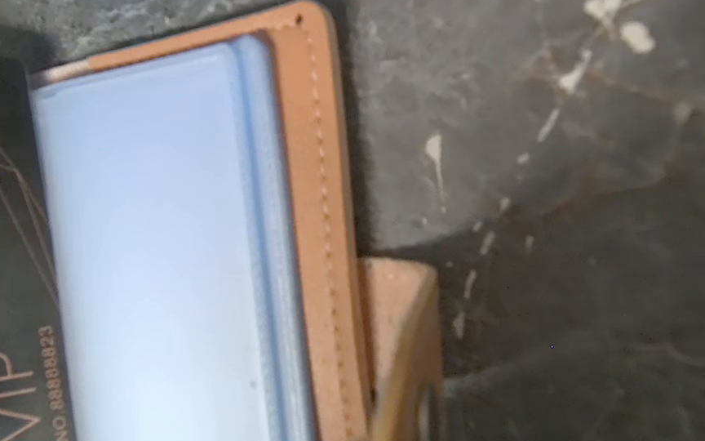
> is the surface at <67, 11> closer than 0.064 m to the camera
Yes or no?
no
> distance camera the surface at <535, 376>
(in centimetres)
8.5 cm, roughly.
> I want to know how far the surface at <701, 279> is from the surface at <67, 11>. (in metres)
0.133 m or so.
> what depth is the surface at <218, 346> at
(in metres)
Roughly 0.102 m from the viewpoint.
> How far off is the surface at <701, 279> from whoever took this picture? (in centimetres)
That's 7.4 cm.
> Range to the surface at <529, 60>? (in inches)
The surface at <529, 60> sits about 3.2 in away.
